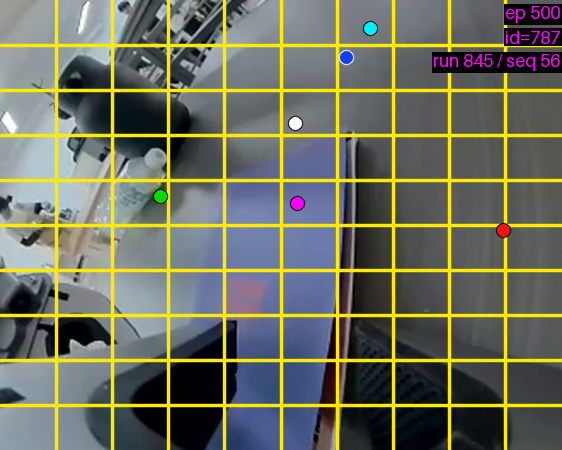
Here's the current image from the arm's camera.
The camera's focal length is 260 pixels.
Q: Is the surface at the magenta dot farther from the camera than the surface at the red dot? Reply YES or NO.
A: YES
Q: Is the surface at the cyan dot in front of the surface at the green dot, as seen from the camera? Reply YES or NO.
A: YES
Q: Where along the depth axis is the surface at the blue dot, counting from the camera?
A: roughly 19 cm
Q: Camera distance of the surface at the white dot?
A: roughly 20 cm
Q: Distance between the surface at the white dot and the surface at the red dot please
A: roughly 17 cm
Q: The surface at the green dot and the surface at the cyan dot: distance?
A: roughly 34 cm
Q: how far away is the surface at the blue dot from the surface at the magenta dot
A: roughly 14 cm
